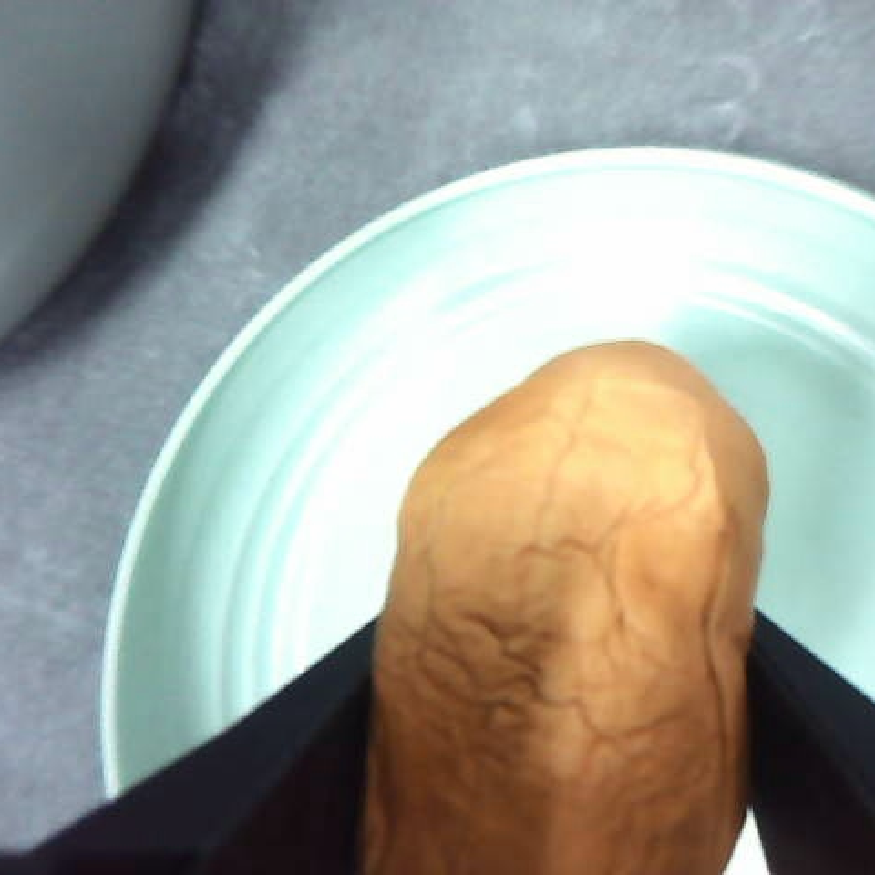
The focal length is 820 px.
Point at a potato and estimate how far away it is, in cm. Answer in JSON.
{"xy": [566, 627], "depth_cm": 8.6}
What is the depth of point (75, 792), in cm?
19.6
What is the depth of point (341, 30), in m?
0.219
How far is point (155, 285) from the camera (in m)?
0.218
